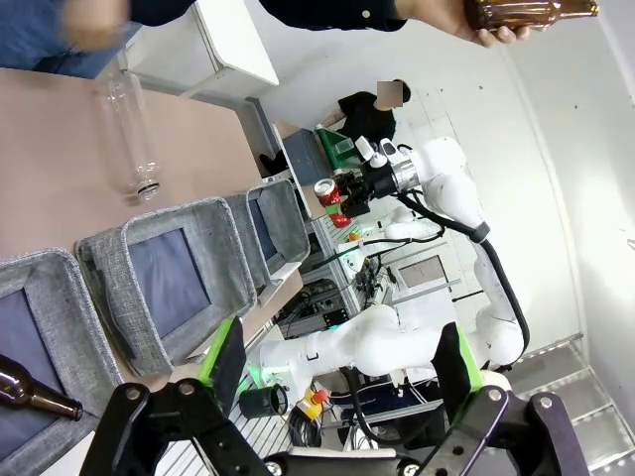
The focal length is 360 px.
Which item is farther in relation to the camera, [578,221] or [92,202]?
[578,221]

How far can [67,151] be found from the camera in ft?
1.51

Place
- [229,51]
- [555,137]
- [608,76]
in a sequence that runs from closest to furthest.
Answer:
[229,51], [608,76], [555,137]

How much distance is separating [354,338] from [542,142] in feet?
9.80

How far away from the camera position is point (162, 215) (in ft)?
1.73

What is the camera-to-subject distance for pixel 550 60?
2.21 m

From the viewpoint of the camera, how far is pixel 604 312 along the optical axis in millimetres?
2472

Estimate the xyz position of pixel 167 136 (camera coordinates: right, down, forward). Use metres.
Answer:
(-0.328, -0.234, 0.717)

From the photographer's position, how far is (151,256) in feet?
1.90

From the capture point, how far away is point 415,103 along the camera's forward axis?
304.8 centimetres

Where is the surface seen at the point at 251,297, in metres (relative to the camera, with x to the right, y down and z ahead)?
(-0.126, 0.103, 0.675)

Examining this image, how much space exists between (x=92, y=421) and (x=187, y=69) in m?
2.45

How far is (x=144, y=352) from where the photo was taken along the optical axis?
1.402 ft

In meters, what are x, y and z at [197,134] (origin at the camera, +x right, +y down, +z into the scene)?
(-0.297, -0.271, 0.836)

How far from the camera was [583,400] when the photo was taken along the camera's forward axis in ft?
8.04

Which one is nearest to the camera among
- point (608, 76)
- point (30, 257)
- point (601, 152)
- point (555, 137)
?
point (30, 257)

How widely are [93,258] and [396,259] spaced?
269.2 cm

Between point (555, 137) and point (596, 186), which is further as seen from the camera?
point (555, 137)

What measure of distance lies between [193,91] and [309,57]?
1.91 meters

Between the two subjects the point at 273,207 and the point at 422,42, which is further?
the point at 422,42

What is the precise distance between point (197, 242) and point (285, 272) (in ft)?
0.83

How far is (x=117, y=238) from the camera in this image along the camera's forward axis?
1.321 ft

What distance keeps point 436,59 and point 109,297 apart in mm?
3295
